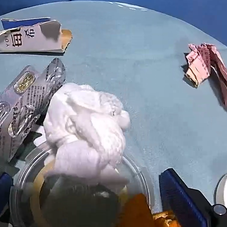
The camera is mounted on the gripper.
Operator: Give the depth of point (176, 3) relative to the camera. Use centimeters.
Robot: about 26.8 centimeters
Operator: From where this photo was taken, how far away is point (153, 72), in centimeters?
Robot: about 16.6 centimeters
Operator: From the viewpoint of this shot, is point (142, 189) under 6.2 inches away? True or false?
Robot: true
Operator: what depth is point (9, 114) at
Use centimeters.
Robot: about 9.4 centimeters
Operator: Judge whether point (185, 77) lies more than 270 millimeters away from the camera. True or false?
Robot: false
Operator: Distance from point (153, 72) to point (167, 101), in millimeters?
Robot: about 32 millimeters
